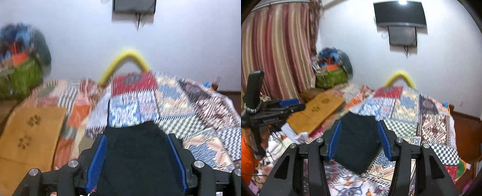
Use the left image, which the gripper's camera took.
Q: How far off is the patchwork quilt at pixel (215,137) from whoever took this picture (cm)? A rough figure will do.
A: 41 centimetres, roughly.
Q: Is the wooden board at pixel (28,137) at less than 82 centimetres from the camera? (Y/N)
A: Y
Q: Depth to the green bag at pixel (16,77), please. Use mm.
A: Depth: 1037 millimetres.
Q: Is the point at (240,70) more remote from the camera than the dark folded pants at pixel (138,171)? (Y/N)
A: Y
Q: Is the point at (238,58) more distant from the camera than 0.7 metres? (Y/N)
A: Y
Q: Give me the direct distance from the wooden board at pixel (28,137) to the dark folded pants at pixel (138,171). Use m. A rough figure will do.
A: It's about 0.51 metres.
